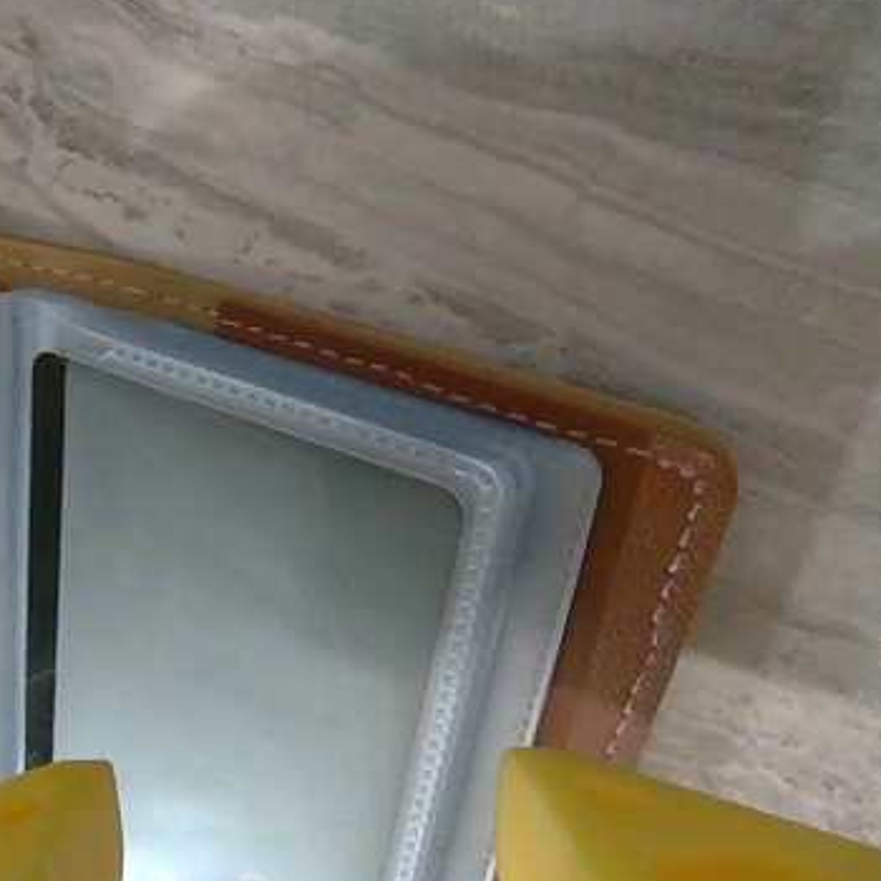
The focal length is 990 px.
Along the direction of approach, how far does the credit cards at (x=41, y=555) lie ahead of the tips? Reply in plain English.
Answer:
Counting only the direction the gripper points, the credit cards at (x=41, y=555) is ahead of the jaw tips by 3.6cm.
